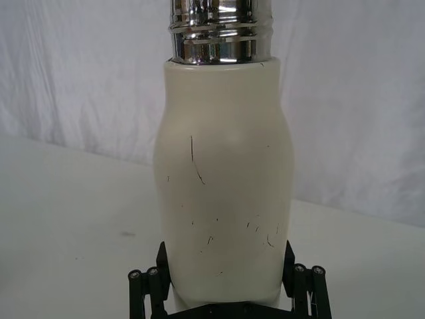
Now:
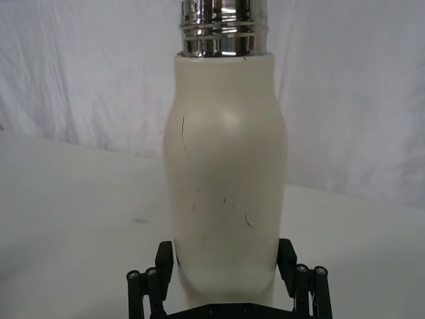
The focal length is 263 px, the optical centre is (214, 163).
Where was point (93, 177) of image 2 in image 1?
[78, 184]
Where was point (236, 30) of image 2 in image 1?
moved
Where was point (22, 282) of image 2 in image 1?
out of view
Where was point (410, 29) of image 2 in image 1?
[415, 42]
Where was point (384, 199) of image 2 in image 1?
[382, 215]
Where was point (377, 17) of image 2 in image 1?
[382, 28]
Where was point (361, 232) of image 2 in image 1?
[361, 253]
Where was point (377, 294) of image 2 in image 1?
out of view
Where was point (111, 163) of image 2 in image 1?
[99, 168]
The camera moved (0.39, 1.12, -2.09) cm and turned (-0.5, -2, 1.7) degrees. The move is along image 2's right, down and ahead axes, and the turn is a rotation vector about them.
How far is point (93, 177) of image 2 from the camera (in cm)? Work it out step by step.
Same point in image 1: (78, 184)
Lens distortion: small
Without the rotation = (78, 184) rotated by (0.5, 2, -1.7) degrees = (90, 185)
Disparity in y = 185 - 177 = 8 px, too small to triangulate
Estimated depth: about 44.6 cm
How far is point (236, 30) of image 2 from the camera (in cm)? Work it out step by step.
Same point in image 1: it moved, so can't triangulate
Estimated depth: about 11.6 cm
